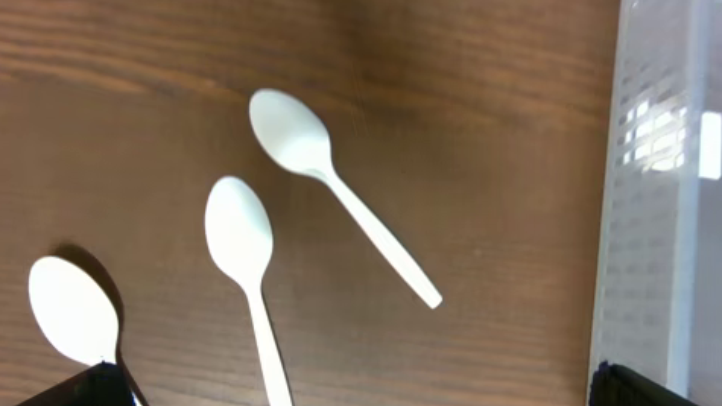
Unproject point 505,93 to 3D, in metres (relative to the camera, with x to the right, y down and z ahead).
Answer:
(0.093, -0.071, 0.322)

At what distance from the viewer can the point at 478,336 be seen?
11.65 inches

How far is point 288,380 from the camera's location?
0.28 metres

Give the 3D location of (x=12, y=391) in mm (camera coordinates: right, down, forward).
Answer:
(-191, 104, 263)

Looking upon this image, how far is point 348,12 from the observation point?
0.32 metres

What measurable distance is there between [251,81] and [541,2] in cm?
20.0

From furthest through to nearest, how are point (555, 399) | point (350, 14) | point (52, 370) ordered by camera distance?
point (350, 14) > point (555, 399) > point (52, 370)

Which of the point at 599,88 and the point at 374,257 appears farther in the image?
the point at 599,88

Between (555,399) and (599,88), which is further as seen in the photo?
(599,88)

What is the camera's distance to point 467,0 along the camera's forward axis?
329mm

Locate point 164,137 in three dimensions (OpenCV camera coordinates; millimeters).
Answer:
(-117, -39, 293)

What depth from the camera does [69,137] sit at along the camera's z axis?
28.7cm

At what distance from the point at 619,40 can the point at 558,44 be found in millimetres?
42

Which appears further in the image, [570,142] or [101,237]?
[570,142]

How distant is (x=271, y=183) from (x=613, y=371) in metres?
0.23

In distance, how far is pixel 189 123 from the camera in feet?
0.97

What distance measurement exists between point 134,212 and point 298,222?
0.313 feet

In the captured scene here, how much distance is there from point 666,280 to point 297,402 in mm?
203

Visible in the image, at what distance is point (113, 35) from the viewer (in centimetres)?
29.9

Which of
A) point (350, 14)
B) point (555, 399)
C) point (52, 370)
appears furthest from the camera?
point (350, 14)

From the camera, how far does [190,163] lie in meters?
0.29

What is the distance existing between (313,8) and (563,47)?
0.547 feet

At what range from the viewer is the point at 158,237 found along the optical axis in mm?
284
